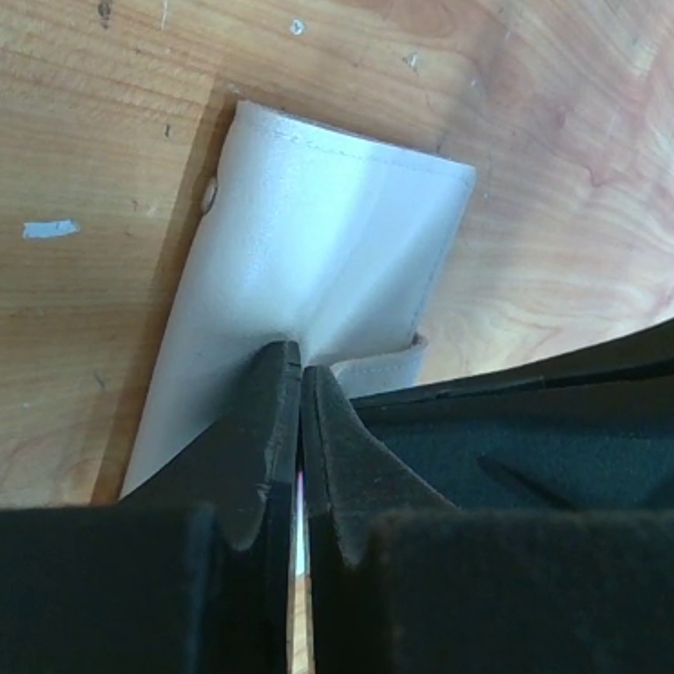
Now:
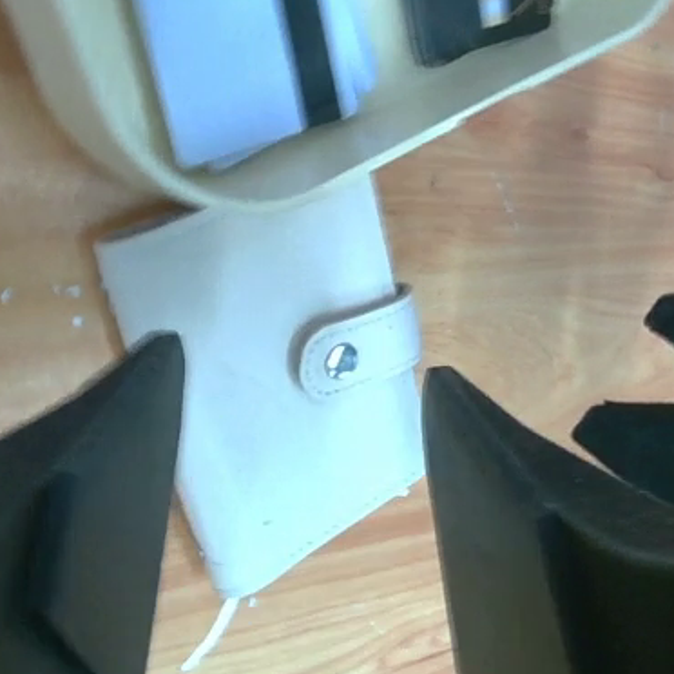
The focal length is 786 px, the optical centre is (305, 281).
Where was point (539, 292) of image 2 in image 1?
[477, 292]
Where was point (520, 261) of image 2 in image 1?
[475, 256]
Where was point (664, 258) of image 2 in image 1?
[568, 267]
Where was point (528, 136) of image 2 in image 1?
[526, 111]
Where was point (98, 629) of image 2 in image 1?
on the gripper
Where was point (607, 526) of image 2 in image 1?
on the gripper
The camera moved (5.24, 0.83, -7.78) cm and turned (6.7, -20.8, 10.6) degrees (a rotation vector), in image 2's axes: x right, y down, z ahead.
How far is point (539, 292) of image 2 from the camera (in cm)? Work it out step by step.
Same point in image 1: (477, 292)
Lens distortion: small
Without the rotation = (477, 292) rotated by (-6.7, 20.8, -10.6) degrees = (827, 327)
Shift in x = 827 - 539 = 288 px
Pixels from centre = 827 - 305 = 522 px
Depth = (focal length * move right - pixels from centre * move ahead) / shift = (786 * 5.24 - 522 * (-7.78)) / 288 = (4118.64 - (-4061.16)) / 288 = 8179.8 / 288 = 28.4 cm
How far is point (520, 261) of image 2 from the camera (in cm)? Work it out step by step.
Same point in image 1: (475, 256)
Lens distortion: small
Without the rotation = (475, 256) rotated by (-6.7, 20.8, -10.6) degrees = (814, 286)
Shift in x = 814 - 520 = 294 px
Pixels from centre = 814 - 305 = 509 px
Depth = (focal length * move right - pixels from centre * move ahead) / shift = (786 * 5.24 - 509 * (-7.78)) / 294 = (4118.64 - (-3960.02)) / 294 = 8078.66 / 294 = 27.5 cm
